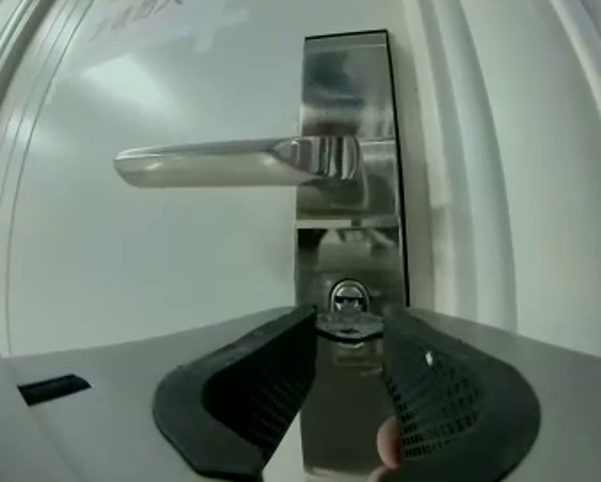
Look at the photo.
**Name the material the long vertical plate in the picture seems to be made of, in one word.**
Metal

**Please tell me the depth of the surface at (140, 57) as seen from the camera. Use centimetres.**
23.3cm.

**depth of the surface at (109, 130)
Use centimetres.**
23.4cm.

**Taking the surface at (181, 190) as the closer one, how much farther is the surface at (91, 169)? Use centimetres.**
3.5cm.

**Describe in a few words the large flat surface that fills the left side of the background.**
A white door

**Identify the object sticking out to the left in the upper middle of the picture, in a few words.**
A door handle

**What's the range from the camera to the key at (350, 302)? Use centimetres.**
15.3cm.

